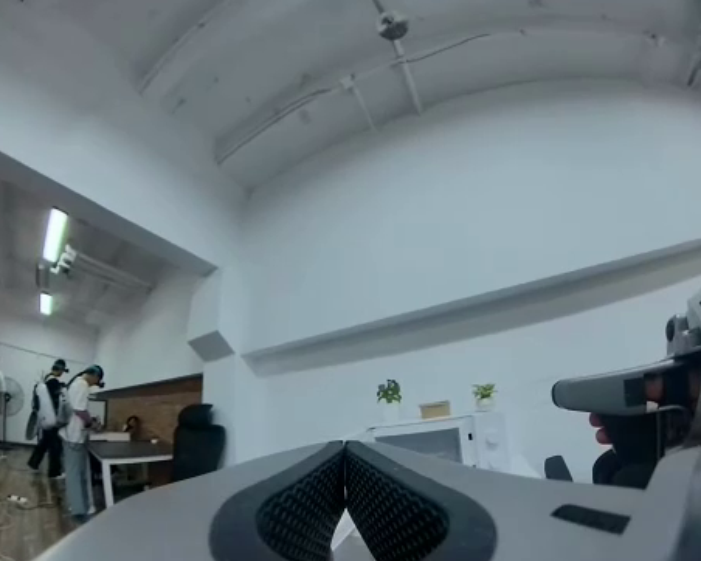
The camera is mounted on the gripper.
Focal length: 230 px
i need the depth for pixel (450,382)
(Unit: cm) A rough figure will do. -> Approximately 101 centimeters.
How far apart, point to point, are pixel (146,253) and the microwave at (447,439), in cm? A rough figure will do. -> ~404 centimeters
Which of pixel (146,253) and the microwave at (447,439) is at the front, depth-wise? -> The microwave at (447,439) is closer.
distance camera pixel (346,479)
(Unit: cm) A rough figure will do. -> Close to 8 centimeters.
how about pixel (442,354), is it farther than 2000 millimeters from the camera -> no
